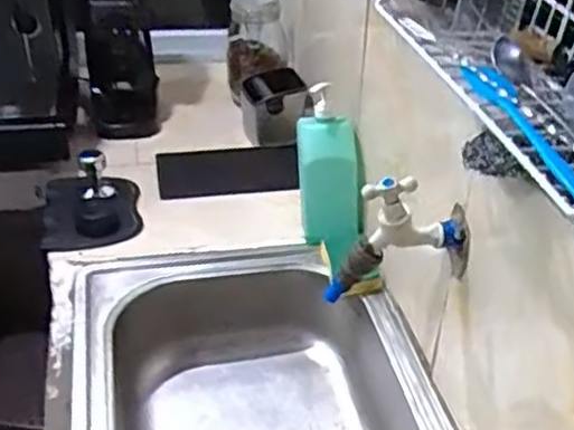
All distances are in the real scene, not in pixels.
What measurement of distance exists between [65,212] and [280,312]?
378 mm

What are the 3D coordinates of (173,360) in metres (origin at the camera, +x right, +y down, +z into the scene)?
(-0.166, 0.216, 1.070)

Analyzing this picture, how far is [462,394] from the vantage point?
2.664 ft

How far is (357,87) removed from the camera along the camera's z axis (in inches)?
41.64

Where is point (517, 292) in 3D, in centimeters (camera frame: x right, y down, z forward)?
(21.9, 7.3, 66.2)

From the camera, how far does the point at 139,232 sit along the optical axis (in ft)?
3.770

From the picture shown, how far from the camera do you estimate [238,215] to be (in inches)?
47.49

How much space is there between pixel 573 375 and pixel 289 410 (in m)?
0.549

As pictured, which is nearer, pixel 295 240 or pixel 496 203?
pixel 496 203

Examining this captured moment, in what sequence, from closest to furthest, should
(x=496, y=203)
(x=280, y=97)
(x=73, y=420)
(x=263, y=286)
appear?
(x=496, y=203) < (x=73, y=420) < (x=263, y=286) < (x=280, y=97)

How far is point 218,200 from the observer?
126.6cm

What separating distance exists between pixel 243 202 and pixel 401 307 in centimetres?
38.8

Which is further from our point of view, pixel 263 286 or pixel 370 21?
pixel 263 286

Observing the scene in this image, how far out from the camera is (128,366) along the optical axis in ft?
3.231

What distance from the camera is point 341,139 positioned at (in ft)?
3.518

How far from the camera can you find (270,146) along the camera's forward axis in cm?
137.9

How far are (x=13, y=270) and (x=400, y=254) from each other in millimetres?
1113

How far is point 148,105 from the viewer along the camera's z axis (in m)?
1.570

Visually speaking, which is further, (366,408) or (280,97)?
(280,97)

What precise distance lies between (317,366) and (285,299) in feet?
0.372

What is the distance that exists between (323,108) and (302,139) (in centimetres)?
5.7

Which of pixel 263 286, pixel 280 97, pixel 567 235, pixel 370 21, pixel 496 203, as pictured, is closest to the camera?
pixel 567 235

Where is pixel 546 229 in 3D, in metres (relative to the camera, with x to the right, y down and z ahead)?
(0.223, 0.012, 0.601)
